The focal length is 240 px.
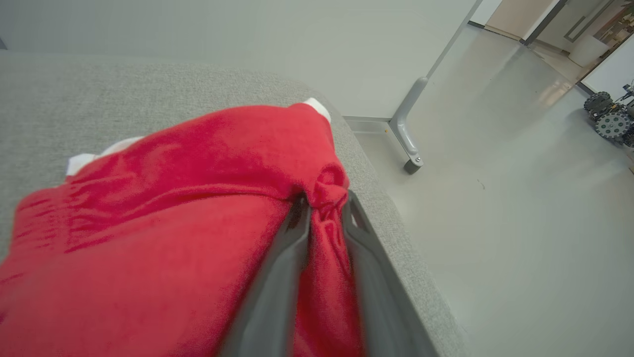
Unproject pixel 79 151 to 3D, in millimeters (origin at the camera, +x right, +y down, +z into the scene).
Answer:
(-148, -16, 147)

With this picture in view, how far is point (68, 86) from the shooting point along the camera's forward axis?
17.4 cm

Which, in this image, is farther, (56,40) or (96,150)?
(56,40)

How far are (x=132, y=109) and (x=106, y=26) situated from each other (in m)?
0.37

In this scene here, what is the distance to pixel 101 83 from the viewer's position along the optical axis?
0.615 feet

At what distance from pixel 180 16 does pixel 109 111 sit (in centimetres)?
34.7

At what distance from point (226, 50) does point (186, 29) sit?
75 mm

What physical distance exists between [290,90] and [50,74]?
0.20 m

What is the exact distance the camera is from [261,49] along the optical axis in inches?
19.61

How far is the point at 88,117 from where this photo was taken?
0.16 metres

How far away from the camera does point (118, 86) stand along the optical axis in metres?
0.19

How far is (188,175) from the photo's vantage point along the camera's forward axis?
109 mm

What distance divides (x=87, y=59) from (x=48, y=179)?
0.441ft

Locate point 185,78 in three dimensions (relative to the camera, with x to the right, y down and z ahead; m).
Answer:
(-0.121, -0.092, 0.224)

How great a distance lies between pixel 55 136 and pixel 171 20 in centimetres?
37.7

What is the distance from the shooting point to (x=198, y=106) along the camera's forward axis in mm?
206

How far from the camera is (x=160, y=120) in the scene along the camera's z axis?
18.4 cm

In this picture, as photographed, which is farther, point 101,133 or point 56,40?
point 56,40

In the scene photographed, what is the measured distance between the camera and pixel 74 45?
0.40 metres

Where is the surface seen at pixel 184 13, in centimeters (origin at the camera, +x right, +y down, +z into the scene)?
(-22.9, -28.5, 41.2)
